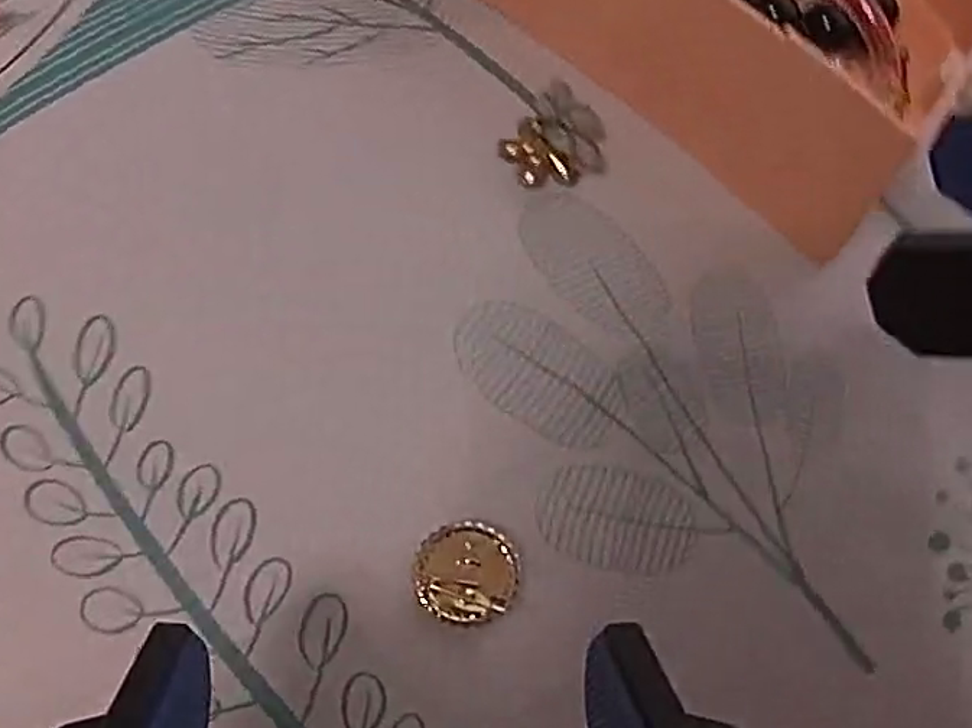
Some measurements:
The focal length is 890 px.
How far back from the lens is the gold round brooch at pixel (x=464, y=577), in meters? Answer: roughly 0.164 m
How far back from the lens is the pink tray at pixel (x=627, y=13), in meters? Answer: roughly 0.188 m
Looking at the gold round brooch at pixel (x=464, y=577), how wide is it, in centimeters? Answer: roughly 2.1 cm
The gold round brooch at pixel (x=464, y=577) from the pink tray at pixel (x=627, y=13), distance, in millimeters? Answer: roughly 132 mm
